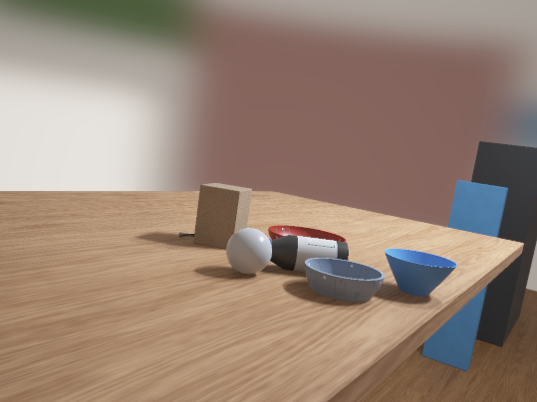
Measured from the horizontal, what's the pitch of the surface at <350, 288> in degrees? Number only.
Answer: 71
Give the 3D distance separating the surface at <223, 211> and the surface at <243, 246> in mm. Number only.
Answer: 151
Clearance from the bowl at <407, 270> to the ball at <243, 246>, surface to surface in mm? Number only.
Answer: 148
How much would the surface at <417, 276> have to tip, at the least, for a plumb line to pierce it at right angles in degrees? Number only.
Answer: 59
